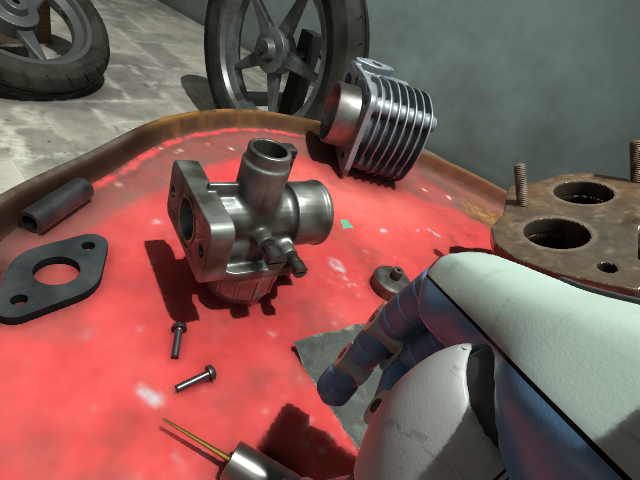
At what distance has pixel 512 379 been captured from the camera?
2.45 inches

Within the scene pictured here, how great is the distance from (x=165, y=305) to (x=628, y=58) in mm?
1377

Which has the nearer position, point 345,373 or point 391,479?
point 391,479

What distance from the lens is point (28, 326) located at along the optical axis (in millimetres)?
192

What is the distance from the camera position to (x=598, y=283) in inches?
8.80

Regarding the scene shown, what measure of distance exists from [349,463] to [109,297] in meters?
0.149

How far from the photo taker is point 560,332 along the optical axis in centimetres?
6.1

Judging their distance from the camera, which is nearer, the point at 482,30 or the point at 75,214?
the point at 75,214

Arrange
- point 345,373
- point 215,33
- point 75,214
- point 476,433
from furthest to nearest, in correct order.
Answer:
point 215,33 → point 75,214 → point 345,373 → point 476,433

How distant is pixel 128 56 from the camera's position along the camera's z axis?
3.951ft

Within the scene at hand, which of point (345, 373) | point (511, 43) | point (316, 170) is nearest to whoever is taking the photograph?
point (345, 373)

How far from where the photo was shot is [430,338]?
0.436 ft

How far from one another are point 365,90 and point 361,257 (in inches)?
6.82

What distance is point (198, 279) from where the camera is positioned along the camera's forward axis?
7.79 inches

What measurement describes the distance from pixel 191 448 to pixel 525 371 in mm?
158

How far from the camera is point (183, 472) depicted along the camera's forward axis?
0.166m

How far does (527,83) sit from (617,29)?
0.783 feet

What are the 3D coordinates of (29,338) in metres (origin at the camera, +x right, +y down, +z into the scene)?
(-0.133, 0.045, 0.187)

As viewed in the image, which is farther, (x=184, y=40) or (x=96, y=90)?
(x=184, y=40)

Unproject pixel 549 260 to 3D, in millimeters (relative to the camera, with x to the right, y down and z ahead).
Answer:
(138, 12, 245)

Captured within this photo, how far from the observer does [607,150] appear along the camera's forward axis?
1.204 meters

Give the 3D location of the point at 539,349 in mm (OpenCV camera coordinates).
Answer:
(33, 17, 62)

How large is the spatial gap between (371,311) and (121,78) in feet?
3.545
